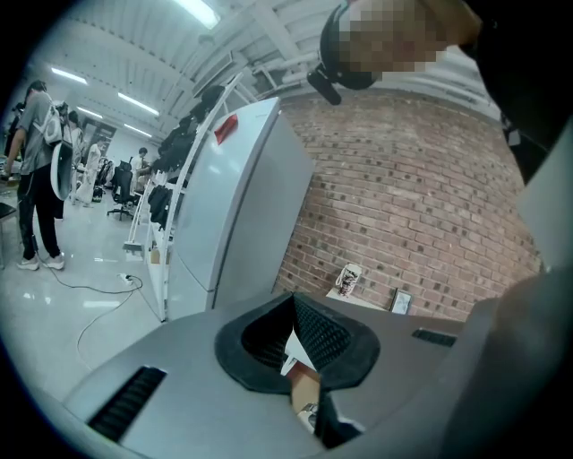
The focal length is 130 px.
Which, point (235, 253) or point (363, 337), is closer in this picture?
point (363, 337)

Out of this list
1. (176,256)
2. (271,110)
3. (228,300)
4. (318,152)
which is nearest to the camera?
(271,110)

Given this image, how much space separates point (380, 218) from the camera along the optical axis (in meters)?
0.710

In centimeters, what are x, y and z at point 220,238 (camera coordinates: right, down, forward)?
(-24.2, 3.7, 44.3)

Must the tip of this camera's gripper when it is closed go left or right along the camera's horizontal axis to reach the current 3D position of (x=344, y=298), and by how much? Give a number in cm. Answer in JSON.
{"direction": "right", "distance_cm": 28.2}

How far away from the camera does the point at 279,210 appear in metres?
0.702

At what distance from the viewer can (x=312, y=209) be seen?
0.931 metres

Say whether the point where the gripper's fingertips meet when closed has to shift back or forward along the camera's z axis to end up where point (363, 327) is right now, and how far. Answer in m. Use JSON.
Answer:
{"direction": "back", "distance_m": 0.055}

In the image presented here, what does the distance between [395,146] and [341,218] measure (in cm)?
63.4

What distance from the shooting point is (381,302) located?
63.2 centimetres

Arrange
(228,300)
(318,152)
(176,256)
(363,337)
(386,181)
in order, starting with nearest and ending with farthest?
(363,337), (228,300), (176,256), (386,181), (318,152)

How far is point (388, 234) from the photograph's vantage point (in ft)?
2.229

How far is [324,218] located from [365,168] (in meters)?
0.432

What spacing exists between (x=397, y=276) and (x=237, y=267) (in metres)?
0.841

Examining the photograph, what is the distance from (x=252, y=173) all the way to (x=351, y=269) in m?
0.652

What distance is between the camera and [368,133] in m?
0.791

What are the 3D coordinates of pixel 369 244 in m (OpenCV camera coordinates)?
(0.466, 0.099, 0.724)

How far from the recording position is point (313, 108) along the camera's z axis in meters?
1.057

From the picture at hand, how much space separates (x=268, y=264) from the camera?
76.5 cm

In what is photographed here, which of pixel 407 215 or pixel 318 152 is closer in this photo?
pixel 407 215

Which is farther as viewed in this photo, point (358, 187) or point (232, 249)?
point (358, 187)

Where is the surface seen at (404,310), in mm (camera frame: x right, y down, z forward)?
(616, 448, 529)

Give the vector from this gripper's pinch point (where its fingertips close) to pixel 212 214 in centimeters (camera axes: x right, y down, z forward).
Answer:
(-30.5, -10.3, 36.9)

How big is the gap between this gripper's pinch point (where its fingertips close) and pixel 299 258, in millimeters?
831

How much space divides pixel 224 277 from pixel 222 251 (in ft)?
0.417

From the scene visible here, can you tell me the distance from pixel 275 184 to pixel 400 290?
878 mm

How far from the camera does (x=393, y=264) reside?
64.0 centimetres
